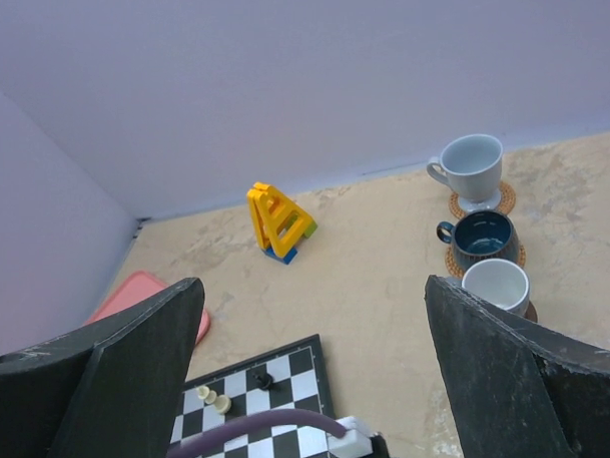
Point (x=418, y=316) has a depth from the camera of 54.6 centimetres.
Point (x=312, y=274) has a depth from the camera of 67.9 centimetres.
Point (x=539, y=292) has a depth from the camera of 49.5 centimetres.
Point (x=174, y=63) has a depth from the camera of 70.6 centimetres.
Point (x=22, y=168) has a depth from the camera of 83.9 centimetres.
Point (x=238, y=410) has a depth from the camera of 54.4 centimetres.
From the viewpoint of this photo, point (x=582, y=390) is 5.9 centimetres away.
